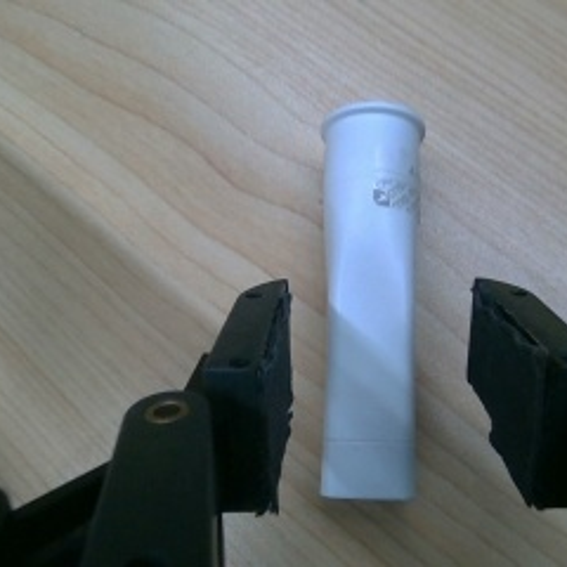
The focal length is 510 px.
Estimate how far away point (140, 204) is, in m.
0.141
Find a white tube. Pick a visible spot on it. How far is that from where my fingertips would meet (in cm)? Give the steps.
Where the fingertips would meet: at (377, 322), depth: about 11.2 cm
White tube: at (374, 131), depth: about 11.8 cm
Ahead = object depth - fingertip depth = 11.8 - 11.2 = 0.6 cm
Right of the fingertips: about 0.0 cm
Down from the fingertips: about -4.4 cm
Distance = sqrt(ahead^2 + right^2 + down^2) = sqrt(0.6^2 + 0.0^2 + (-4.4)^2) = 4.4 cm
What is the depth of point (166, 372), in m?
0.130
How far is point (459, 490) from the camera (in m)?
0.123
